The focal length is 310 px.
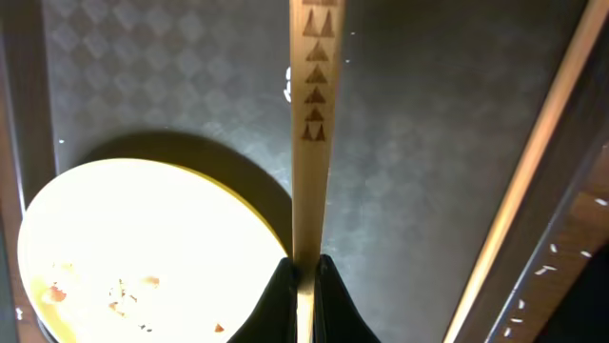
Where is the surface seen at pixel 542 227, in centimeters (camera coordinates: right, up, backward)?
(13.5, -3.2, -17.2)

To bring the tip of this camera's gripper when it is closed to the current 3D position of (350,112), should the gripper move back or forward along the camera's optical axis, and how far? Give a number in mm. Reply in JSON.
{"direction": "forward", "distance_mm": 68}

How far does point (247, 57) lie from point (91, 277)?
18.6 centimetres

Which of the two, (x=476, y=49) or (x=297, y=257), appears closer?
(x=297, y=257)

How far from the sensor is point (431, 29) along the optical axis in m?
0.145

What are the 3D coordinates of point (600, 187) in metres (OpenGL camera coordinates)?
(0.158, -0.009, -0.161)

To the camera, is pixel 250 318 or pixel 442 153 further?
pixel 442 153

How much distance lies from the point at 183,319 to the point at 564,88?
0.262m

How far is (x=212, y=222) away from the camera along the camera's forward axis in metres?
0.188

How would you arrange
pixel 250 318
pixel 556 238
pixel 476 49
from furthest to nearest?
pixel 556 238 > pixel 476 49 > pixel 250 318

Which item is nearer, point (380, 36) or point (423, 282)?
point (380, 36)

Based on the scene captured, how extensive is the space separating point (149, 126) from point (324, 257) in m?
0.138

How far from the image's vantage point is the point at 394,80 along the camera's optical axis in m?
0.155

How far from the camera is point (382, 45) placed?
0.150 m

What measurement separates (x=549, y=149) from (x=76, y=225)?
0.280 metres

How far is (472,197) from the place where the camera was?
0.557 ft

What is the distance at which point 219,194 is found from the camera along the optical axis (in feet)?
0.588

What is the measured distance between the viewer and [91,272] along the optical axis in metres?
0.211

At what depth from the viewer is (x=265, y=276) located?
196 millimetres

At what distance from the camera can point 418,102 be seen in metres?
0.157

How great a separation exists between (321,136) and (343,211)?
0.118 meters

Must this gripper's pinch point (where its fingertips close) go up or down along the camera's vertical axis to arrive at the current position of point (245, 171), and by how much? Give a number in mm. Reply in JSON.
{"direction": "up", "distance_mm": 34}

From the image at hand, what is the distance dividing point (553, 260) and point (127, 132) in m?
0.260

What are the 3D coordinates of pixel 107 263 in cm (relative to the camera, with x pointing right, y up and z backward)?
(-13.2, -6.3, -20.8)

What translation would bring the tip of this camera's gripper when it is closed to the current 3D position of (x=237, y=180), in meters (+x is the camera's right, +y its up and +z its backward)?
(-0.038, 0.029, -0.087)

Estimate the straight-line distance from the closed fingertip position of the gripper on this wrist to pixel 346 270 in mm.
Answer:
107

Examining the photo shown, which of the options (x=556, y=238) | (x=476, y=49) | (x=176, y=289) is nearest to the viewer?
(x=476, y=49)
